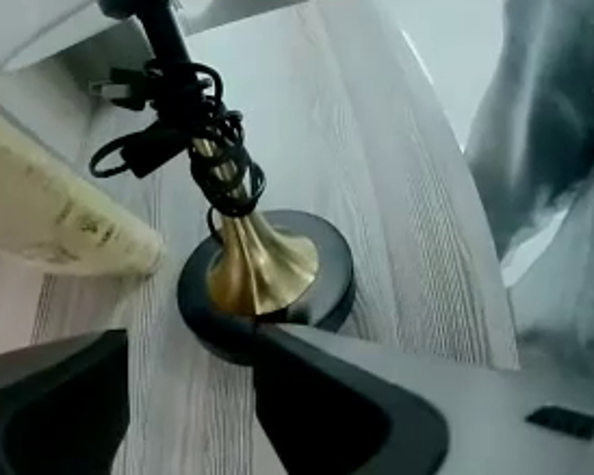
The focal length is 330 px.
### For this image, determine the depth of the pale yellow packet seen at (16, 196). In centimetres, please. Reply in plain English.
Somewhere near 14.8 centimetres.

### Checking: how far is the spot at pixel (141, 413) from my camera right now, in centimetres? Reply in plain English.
About 26.3 centimetres from the camera.

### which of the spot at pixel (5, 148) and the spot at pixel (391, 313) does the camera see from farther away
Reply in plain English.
The spot at pixel (391, 313).

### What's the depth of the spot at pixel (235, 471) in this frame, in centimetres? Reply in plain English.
Around 24.4 centimetres.

